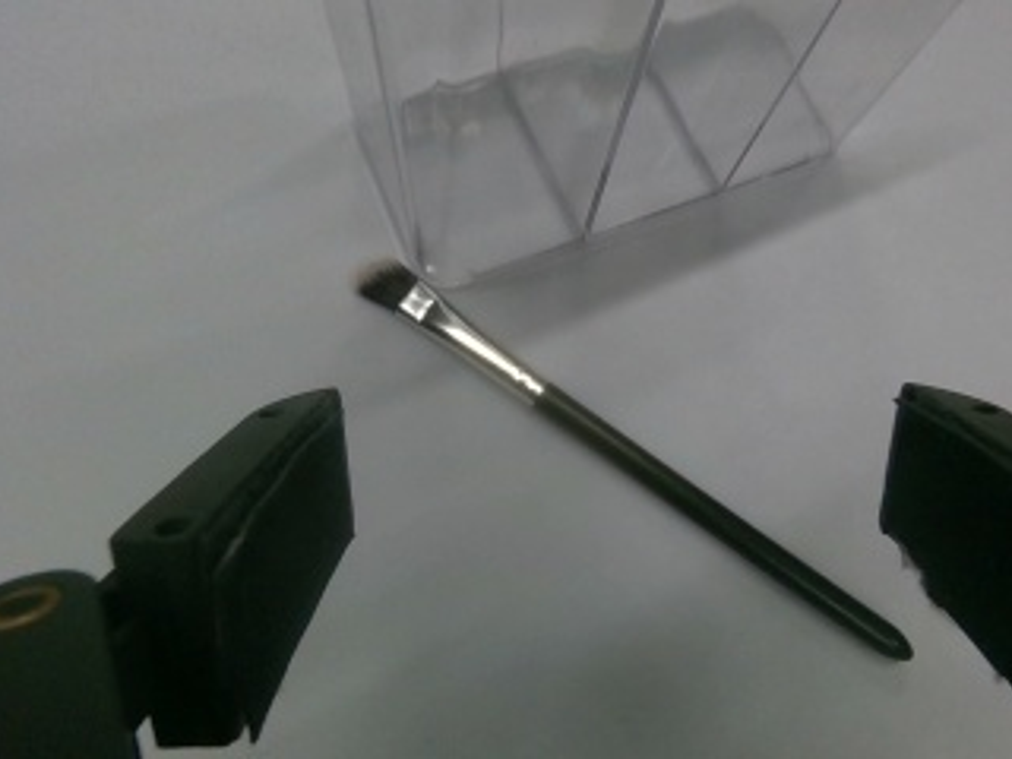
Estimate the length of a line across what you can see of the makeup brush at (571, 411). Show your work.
Real size: about 15.8 cm
Edge pixels: (367, 269), (905, 642)
Apparent size = sqrt((905 - 367)^2 + (642 - 269)^2) = 655 px
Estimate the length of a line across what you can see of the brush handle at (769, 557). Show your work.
Real size: about 10.5 cm
Edge pixels: (543, 396), (909, 656)
Apparent size = sqrt((909 - 543)^2 + (656 - 396)^2) = 449 px
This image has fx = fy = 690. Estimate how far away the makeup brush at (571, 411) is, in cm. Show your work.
Distance = focal length * real size / apparent size = 690 * 15.8 / 655 = 16.6 cm
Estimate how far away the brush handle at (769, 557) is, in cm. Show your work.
Distance = focal length * real size / apparent size = 690 * 10.5 / 449 = 16.1 cm
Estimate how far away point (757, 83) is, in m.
0.143
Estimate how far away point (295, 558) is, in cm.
8.1
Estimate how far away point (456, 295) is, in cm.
17.4
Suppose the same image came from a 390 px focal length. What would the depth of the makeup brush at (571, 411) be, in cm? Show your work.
Distance = focal length * real size / apparent size = 390 * 15.8 / 655 = 9.4 cm
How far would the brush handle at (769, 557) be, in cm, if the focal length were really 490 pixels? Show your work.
Distance = focal length * real size / apparent size = 490 * 10.5 / 449 = 11.5 cm
